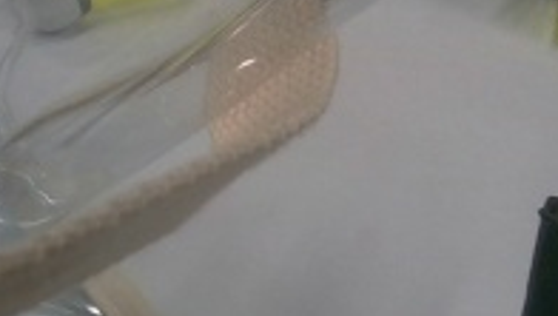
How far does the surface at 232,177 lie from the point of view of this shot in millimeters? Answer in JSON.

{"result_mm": 215}

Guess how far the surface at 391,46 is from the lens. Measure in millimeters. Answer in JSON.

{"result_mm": 316}

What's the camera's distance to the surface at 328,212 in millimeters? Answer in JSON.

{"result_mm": 224}

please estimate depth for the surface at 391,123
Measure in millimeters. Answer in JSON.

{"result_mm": 271}

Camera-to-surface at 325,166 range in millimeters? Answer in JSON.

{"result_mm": 242}

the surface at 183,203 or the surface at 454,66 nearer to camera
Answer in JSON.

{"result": "surface at 183,203"}

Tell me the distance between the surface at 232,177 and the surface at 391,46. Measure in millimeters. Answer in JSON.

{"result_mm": 137}

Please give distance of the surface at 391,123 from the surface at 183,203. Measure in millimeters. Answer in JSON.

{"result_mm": 109}

